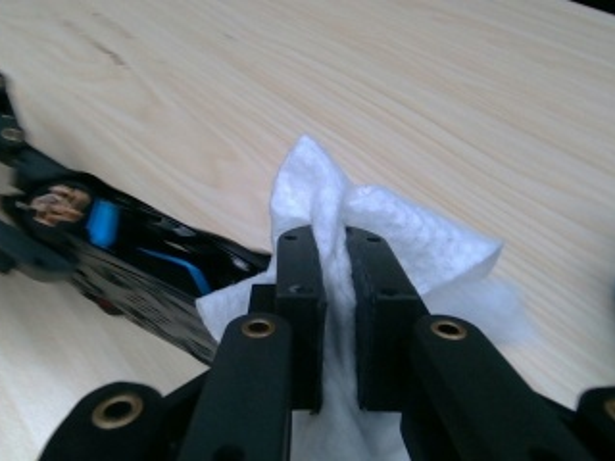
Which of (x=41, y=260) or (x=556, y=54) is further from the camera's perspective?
(x=556, y=54)

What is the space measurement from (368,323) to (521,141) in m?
0.228

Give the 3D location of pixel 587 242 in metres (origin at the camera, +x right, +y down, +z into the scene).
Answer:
(0.139, 0.006, 0.214)

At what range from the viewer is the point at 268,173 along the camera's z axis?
9.24 inches

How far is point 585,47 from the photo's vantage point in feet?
1.087

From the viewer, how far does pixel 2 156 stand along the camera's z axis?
0.149 metres

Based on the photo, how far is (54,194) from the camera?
5.38 inches

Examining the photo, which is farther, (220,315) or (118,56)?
(118,56)

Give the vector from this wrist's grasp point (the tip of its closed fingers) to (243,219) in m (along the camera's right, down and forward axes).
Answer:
(-0.036, -0.014, 0.102)

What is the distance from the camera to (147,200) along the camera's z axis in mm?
219

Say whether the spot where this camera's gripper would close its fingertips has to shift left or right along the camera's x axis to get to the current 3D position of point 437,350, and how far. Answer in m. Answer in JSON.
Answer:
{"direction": "right", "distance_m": 0.017}

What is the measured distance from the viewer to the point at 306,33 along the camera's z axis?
1.085 ft

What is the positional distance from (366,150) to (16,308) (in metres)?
0.197

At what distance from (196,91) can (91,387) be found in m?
0.198

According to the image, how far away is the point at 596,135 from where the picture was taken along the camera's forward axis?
266 mm

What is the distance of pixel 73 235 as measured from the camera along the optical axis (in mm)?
129

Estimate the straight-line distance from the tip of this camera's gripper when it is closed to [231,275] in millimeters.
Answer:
26

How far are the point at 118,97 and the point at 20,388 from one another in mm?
193

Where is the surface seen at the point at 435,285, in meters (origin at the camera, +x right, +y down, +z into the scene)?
(0.034, 0.015, 0.112)

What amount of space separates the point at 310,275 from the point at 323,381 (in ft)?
0.078

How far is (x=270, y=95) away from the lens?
28.0cm

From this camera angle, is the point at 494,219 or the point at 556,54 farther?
the point at 556,54

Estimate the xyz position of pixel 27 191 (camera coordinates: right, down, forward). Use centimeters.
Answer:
(-9.9, -1.4, 14.1)

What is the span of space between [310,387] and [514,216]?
0.184 metres

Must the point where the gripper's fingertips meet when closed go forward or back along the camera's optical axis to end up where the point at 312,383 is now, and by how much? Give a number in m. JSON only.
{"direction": "back", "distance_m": 0.036}

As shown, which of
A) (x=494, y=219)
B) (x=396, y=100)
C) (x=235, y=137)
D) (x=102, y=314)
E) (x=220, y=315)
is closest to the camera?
(x=220, y=315)

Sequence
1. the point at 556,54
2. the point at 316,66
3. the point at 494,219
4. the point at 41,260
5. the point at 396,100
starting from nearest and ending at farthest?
the point at 41,260
the point at 494,219
the point at 396,100
the point at 316,66
the point at 556,54
